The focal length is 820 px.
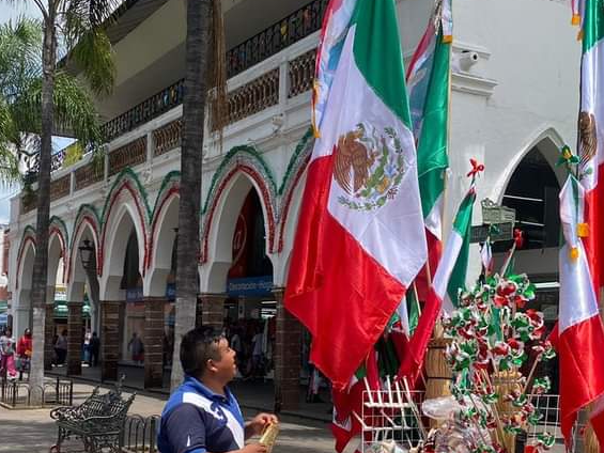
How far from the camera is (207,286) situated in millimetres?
17882

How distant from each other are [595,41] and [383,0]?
1.42 metres

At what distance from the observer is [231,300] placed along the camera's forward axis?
28.1 meters

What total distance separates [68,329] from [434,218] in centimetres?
2196

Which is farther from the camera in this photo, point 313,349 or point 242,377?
point 242,377

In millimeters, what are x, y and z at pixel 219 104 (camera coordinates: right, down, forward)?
(-1155, -1717, 11888)

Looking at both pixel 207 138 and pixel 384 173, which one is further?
pixel 207 138

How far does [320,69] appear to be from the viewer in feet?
19.2

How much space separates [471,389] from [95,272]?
23.3 metres

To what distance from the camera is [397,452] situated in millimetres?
5043

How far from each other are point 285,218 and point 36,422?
573 cm

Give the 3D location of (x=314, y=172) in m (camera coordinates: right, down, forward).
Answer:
(0.09, -0.35, 5.46)

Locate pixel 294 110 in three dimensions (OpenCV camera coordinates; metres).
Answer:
(-0.12, -2.07, 15.03)

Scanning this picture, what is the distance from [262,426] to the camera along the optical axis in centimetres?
412

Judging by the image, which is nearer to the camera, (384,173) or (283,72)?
(384,173)

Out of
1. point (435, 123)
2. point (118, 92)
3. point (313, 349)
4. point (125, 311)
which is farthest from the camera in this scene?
point (125, 311)

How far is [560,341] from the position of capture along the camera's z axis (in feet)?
14.4

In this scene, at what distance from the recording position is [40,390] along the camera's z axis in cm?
1710

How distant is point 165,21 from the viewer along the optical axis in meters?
24.6

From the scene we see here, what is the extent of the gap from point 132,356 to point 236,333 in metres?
8.60

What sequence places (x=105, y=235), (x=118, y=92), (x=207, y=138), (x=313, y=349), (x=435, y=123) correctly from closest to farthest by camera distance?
(x=313, y=349)
(x=435, y=123)
(x=207, y=138)
(x=105, y=235)
(x=118, y=92)

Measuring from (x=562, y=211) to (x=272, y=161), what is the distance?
1138 centimetres

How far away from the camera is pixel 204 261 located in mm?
17871
